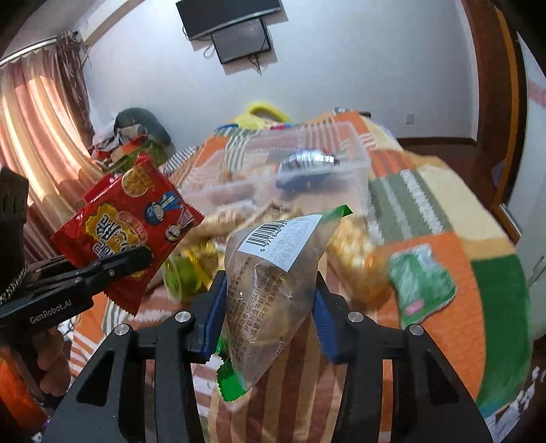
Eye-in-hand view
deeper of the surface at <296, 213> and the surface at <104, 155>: surface at <104, 155>
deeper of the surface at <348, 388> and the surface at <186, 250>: surface at <186, 250>
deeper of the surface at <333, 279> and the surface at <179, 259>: surface at <179, 259>
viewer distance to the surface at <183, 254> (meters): 0.23
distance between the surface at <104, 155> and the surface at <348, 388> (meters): 2.11
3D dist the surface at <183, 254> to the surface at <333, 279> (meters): 0.16
